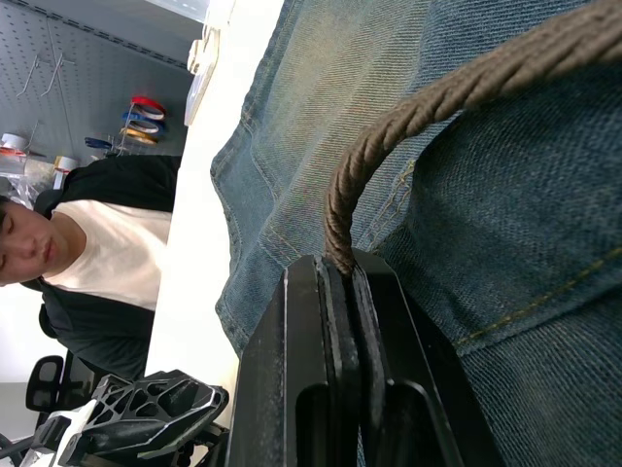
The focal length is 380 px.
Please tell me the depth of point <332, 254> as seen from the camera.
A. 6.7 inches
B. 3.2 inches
B
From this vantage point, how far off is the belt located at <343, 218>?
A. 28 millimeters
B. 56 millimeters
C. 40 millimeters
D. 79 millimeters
D
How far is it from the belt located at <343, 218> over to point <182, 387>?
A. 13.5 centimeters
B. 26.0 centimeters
A
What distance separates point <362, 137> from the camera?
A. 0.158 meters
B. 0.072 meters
B
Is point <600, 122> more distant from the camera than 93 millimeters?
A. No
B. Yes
A
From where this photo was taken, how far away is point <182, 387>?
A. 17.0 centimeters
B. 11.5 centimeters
A
